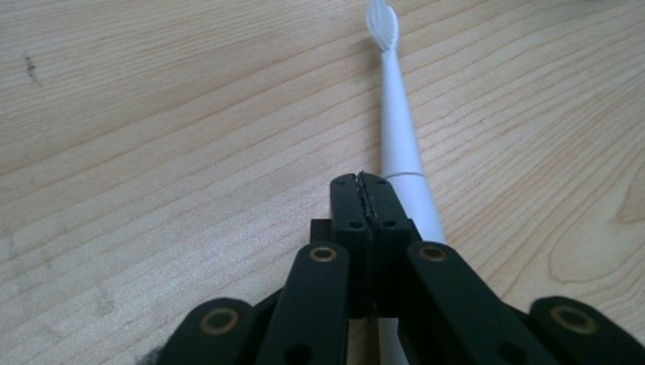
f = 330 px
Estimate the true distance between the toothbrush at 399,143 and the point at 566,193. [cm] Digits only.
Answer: 8
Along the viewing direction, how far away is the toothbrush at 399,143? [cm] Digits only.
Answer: 11
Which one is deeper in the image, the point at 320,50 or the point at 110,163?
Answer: point at 320,50
